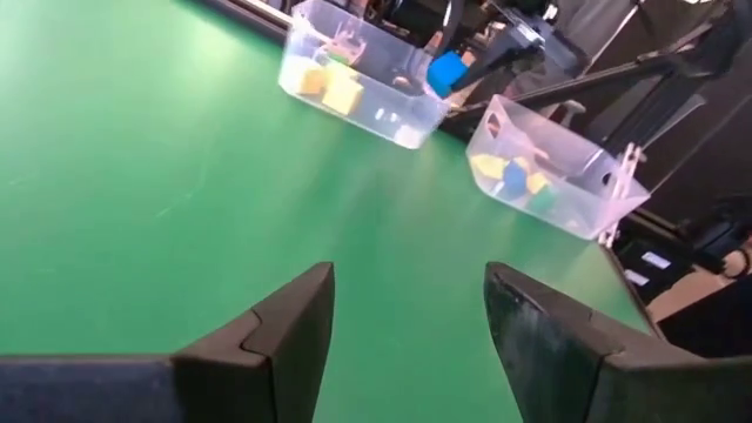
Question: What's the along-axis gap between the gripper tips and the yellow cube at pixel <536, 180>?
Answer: 32.1 cm ahead.

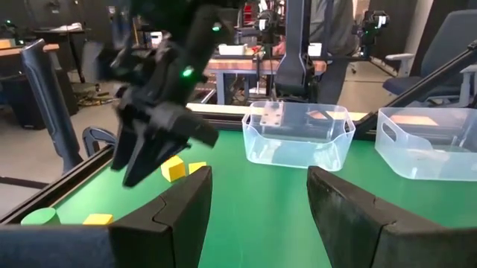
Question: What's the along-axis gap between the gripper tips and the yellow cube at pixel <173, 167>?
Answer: 26.2 cm ahead.

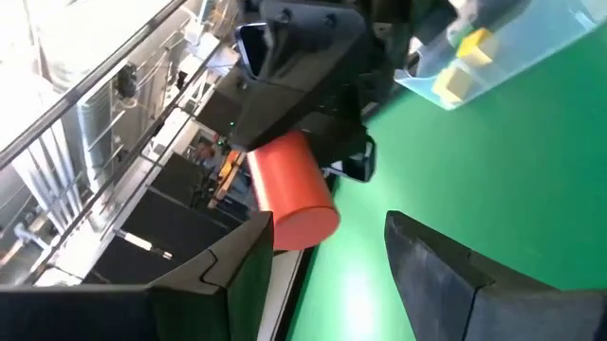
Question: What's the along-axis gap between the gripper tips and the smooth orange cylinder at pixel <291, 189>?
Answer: 1.8 cm ahead.

